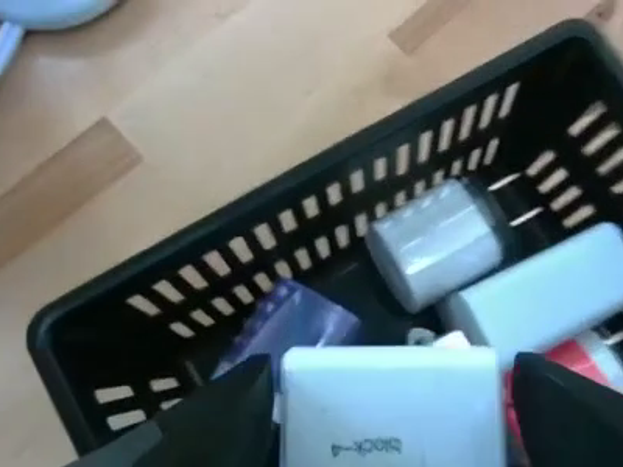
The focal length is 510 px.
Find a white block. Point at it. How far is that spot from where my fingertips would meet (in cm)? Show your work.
Where the fingertips would meet: pixel (397, 373), depth ≈ 11.0 cm
White block: pixel (393, 436), depth ≈ 8.9 cm
Forward = object depth − fingertip depth = 8.9 − 11.0 = -2.1 cm
Right of the fingertips ≈ -0.3 cm
Down from the fingertips ≈ 0.8 cm
Total distance = √(forward² + right² + down²) = √((-2.1)² + (-0.3)² + 0.8²) = 2.3 cm
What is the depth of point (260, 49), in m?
0.18
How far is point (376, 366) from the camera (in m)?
0.09
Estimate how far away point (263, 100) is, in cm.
17.4
